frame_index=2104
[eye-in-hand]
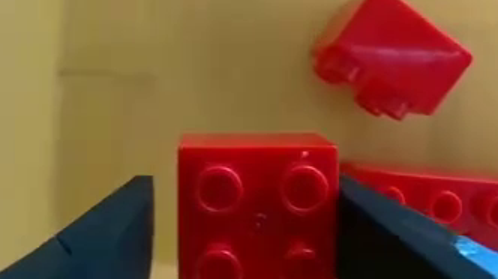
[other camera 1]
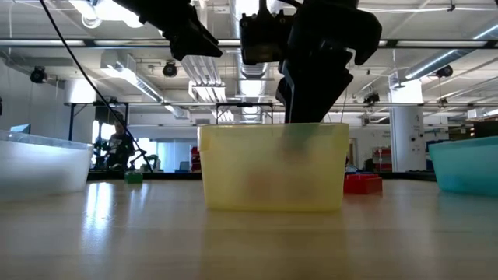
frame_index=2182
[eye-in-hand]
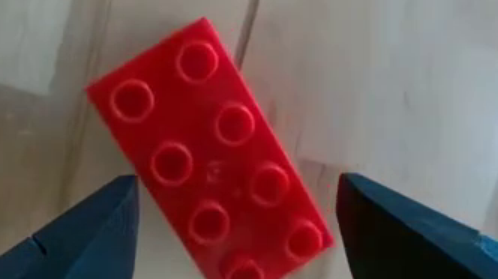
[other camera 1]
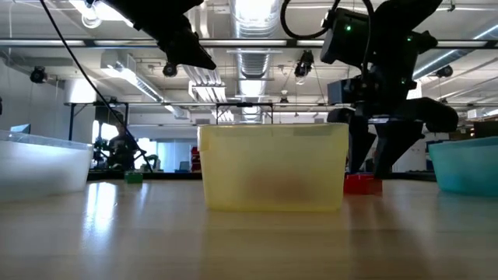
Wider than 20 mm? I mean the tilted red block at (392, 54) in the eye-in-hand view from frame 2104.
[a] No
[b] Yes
[b]
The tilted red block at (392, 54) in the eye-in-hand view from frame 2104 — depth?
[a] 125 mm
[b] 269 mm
[a]
